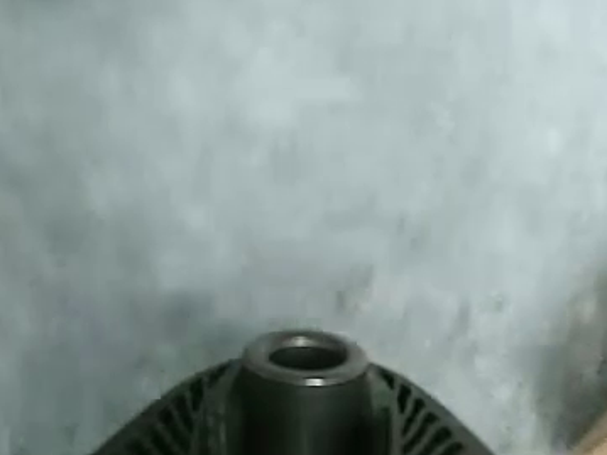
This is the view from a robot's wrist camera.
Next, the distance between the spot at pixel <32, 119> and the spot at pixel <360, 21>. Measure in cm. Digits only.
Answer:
12.5
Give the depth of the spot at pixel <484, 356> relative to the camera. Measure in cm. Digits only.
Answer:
20.9
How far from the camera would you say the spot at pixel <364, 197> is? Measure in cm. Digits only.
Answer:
23.2
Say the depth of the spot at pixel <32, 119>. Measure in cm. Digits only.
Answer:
21.6
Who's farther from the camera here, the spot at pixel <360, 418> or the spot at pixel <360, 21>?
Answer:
spot at pixel <360, 21>
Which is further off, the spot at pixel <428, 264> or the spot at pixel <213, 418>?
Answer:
spot at pixel <428, 264>
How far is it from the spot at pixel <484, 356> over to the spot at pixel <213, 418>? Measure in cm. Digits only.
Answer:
11.6
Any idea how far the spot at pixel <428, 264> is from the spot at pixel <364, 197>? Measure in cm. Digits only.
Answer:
2.9
